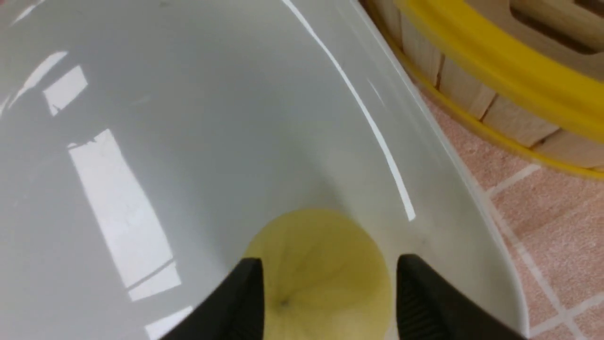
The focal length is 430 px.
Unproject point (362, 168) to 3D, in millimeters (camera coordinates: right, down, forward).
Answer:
(20, -4, 164)

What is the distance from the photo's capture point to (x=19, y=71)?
0.698 feet

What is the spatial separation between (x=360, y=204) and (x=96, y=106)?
132 millimetres

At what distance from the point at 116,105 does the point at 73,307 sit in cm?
9.4

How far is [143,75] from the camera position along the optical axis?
7.69 inches

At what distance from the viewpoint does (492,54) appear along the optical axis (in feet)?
0.34

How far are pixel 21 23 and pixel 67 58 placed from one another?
2.8 cm

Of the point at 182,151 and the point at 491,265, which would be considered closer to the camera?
the point at 491,265

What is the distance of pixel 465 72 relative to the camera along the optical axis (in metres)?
0.12

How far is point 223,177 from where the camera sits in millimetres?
182

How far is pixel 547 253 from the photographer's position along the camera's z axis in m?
0.15

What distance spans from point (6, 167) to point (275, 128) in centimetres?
14.1

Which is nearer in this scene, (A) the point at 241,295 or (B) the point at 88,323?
(A) the point at 241,295

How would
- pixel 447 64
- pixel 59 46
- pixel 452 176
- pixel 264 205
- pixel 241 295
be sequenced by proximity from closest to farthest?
pixel 241 295 → pixel 447 64 → pixel 452 176 → pixel 264 205 → pixel 59 46

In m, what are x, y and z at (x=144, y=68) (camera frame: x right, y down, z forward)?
(-0.076, -0.050, 0.196)

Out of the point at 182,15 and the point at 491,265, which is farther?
the point at 182,15

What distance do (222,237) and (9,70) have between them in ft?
0.47

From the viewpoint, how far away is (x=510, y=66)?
0.333ft

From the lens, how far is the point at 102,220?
19.6 cm

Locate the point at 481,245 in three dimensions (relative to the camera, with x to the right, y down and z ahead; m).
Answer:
(0.056, 0.022, 0.141)

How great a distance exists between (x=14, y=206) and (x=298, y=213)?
0.475ft

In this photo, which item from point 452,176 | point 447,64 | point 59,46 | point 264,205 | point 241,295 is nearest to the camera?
point 241,295

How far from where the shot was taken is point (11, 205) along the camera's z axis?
0.21 meters
